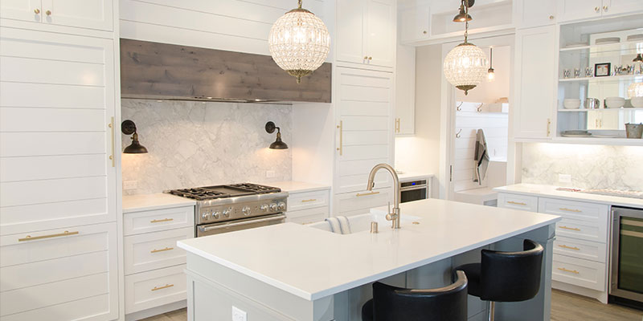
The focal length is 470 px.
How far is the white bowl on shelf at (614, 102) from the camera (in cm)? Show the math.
Edges: (604, 102), (625, 102)
Real size ≈ 19.1 cm
Size in the image = 625 − 604 = 21 px
Depth = focal length × real size ÷ size in the image = 470 × 19.1 ÷ 21 = 427.5 cm
